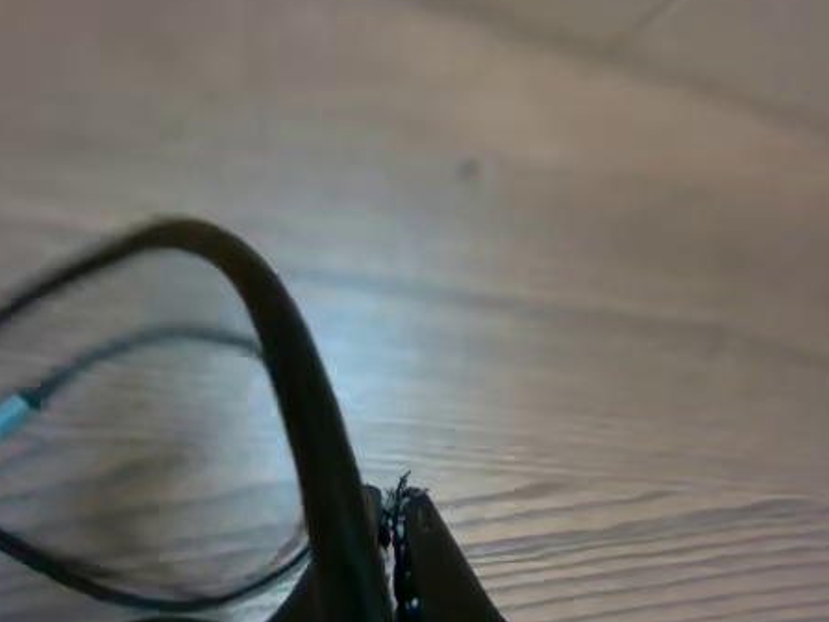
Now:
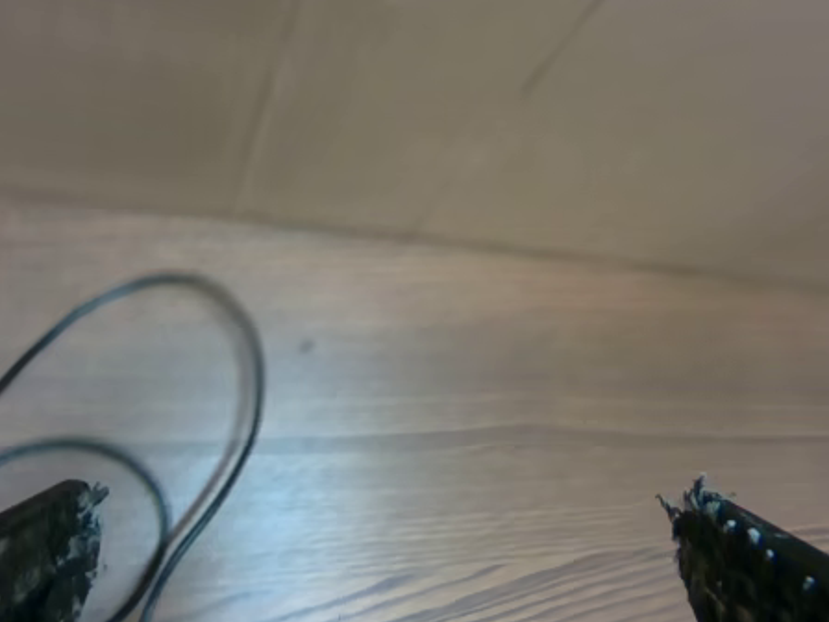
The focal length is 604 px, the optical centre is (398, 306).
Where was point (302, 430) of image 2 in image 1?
[445, 278]
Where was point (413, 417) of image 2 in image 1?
[585, 288]
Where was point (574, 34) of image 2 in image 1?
out of view
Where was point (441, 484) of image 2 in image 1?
[610, 378]
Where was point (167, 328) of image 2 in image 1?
[288, 116]
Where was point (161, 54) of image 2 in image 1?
out of view
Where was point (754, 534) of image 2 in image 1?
on the gripper
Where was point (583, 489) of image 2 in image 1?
[781, 417]
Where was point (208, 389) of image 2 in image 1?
[333, 204]
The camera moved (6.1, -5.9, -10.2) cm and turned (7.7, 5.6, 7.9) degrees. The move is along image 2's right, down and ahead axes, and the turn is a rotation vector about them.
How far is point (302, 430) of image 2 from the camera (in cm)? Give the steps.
In image 1: (445, 278)
Lens distortion: small
Corrected for the turn = (445, 278) rotated by (-7.7, -5.6, -7.9) degrees = (387, 357)
Disparity in x = 387 - 302 = 85 px
Pixels from centre = 387 - 398 = -11 px
Depth = (focal length * move right - pixels from centre * move ahead) / disparity = (604 * 6.1 - (-11) * (-10.2)) / 85 = (3684.4 - 112.2) / 85 = 3572.2 / 85 = 42.0 cm
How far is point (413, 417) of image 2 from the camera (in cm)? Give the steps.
In image 1: (585, 288)
Lens distortion: small
Corrected for the turn = (585, 288) rotated by (-7.7, -5.6, -7.9) degrees = (524, 348)
Disparity in x = 524 - 413 = 111 px
Pixels from centre = 524 - 398 = 126 px
Depth = (focal length * move right - pixels from centre * move ahead) / disparity = (604 * 6.1 - 126 * (-10.2)) / 111 = (3684.4 - (-1285.2)) / 111 = 4969.6 / 111 = 44.8 cm
